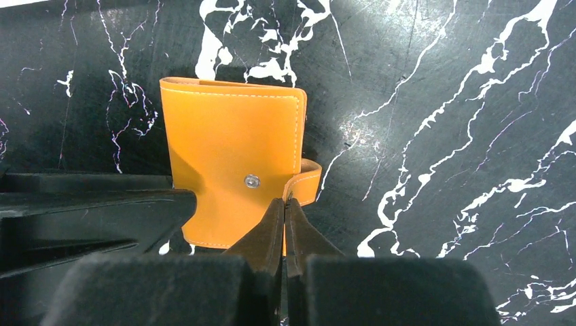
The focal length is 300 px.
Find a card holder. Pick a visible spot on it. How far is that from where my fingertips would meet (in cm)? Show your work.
Where the fingertips would meet: at (284, 203), depth ≈ 14.9 cm
Card holder: at (234, 121), depth ≈ 15.0 cm
Forward = object depth − fingertip depth = 15.0 − 14.9 = 0.1 cm
Right of the fingertips ≈ -2.5 cm
Down from the fingertips ≈ -4.1 cm
Distance = √(forward² + right² + down²) = √(0.1² + (-2.5)² + (-4.1)²) = 4.8 cm
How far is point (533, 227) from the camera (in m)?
0.193
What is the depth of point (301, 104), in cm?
14.5
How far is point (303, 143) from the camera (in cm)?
17.4
